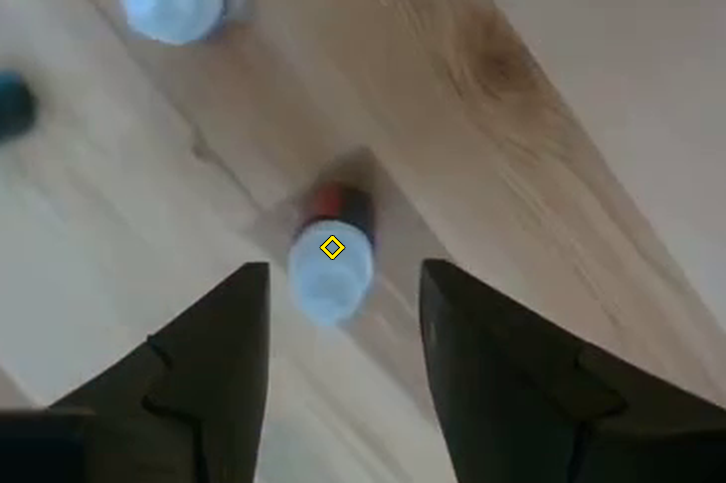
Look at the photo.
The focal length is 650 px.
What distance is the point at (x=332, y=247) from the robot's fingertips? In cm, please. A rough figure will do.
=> 2 cm
